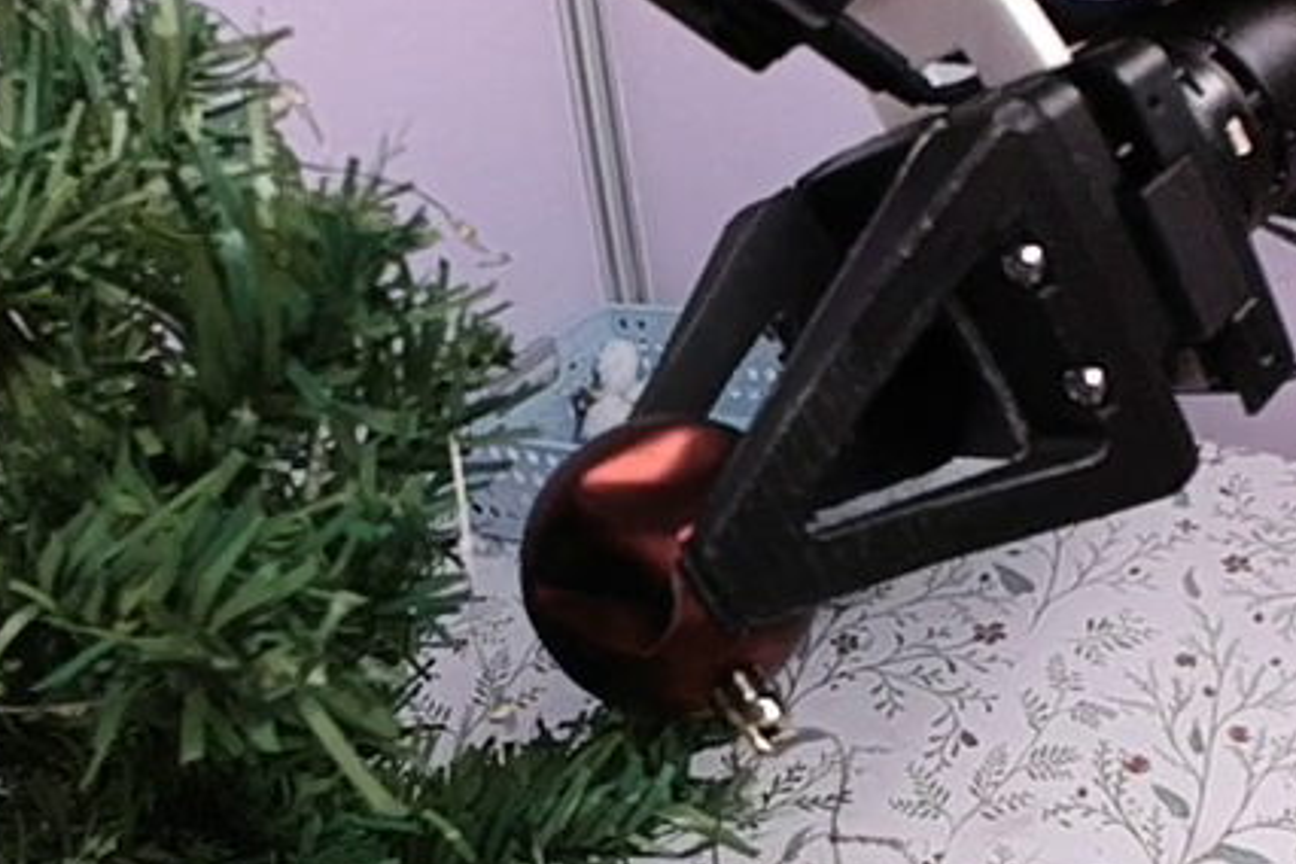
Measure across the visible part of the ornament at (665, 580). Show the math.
Real size ≈ 4.3 cm
Opposite edges: (637, 710), (700, 424)
Size in pixels = √((700 − 637)² + (710 − 424)²) = 293 px
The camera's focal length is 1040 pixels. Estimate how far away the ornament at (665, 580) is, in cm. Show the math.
Depth = focal length × real size ÷ size in pixels = 1040 × 4.3 ÷ 293 = 15.3 cm
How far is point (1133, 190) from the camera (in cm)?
14.0
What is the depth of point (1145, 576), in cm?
55.3
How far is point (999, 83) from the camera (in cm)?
16.6
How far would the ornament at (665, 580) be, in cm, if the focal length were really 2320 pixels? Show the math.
Depth = focal length × real size ÷ size in pixels = 2320 × 4.3 ÷ 293 = 34.0 cm
